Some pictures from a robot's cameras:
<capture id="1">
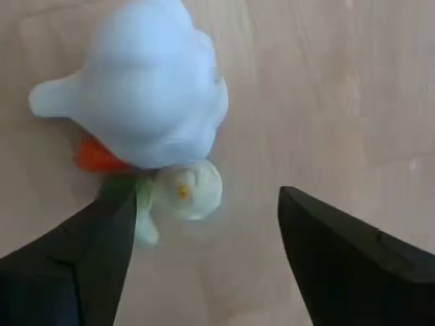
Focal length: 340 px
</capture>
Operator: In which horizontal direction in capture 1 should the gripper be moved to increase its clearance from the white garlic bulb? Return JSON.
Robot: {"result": "right"}
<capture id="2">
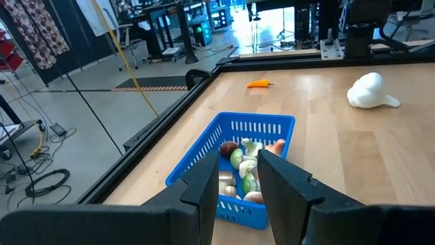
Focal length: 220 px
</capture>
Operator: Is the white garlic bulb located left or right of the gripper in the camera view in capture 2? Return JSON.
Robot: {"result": "right"}
